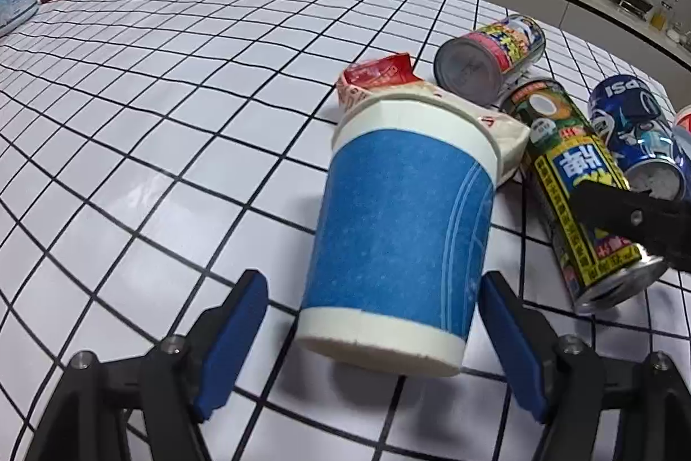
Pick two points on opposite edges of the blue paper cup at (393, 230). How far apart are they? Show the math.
True size: about 5.4 cm
Opposite edges: (319, 217), (485, 248)
Apparent size = sqrt((485 - 319)^2 + (248 - 217)^2) = 169 px
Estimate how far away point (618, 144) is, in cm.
17.0
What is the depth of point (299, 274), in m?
0.139
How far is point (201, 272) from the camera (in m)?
0.131
